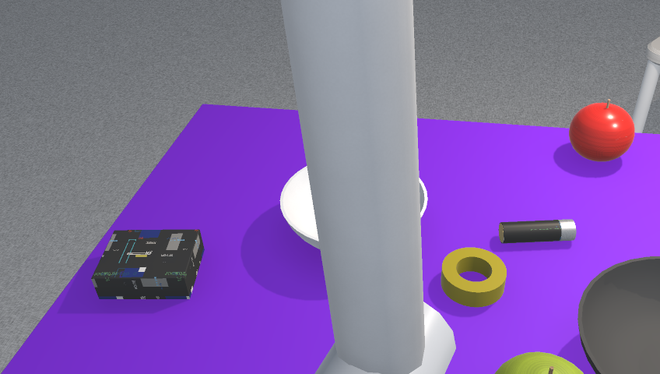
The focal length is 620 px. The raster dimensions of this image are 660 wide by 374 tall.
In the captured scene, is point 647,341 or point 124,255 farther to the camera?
point 124,255

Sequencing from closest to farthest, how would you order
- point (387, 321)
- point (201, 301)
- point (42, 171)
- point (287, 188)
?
point (387, 321), point (201, 301), point (287, 188), point (42, 171)

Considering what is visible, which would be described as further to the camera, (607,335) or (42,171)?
(42,171)

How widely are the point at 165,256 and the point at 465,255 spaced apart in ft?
0.921

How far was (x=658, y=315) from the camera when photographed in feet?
1.727

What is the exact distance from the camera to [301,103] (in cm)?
23.1

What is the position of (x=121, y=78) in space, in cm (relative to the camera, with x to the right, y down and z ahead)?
(-77.8, -40.4, 232.5)

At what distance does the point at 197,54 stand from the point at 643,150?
6.563 feet

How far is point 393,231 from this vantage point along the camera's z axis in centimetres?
25.4

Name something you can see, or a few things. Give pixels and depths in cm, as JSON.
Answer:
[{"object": "battery", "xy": [537, 231], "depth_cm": 60.5}, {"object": "box", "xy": [149, 264], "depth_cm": 58.0}]

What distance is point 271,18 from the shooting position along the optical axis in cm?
271.0

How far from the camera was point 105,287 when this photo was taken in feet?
1.894

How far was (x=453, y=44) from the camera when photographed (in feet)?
7.881

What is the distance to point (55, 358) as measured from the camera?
535mm

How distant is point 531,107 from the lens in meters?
2.001

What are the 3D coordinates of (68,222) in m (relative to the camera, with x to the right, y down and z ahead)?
(-0.695, 0.094, 1.661)

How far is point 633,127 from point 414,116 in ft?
1.780

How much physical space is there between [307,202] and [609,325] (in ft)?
1.012
